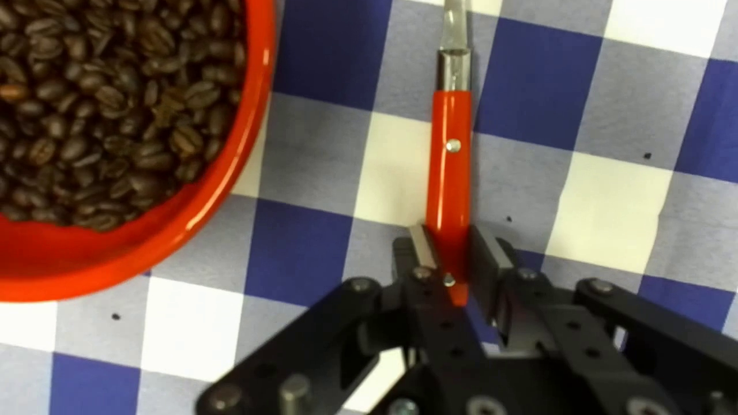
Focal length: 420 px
Which of the red bowl seen at (259, 86) and the spoon seen at (450, 173) is at the greater distance from the camera?
the spoon

In this picture, how far from the camera is the surface at (492, 27)? Measure in cm. A rough figure will do. Write numbers in words.
sixteen centimetres

How far off is the surface at (497, 247) from whoever took this picture? Measure in cm. A rough figure will do. Write numbers in words.
fifteen centimetres

For this image, determine the depth of the surface at (86, 315). Measure in cm. A rough figure will do. Write numbers in words.
nineteen centimetres

Let me know the depth of the surface at (417, 91). Measure in cm. A rough figure will do. Write numbers in words.
sixteen centimetres

Roughly how far is the spoon seen at (450, 173) from the red bowl seen at (259, 86) in the actual scene? Measure in cm. A rough figure will do. Write numbers in words.
eight centimetres

Can you tell me whether the surface at (75, 275) or the surface at (67, 353) is closer to the camera?
the surface at (75, 275)

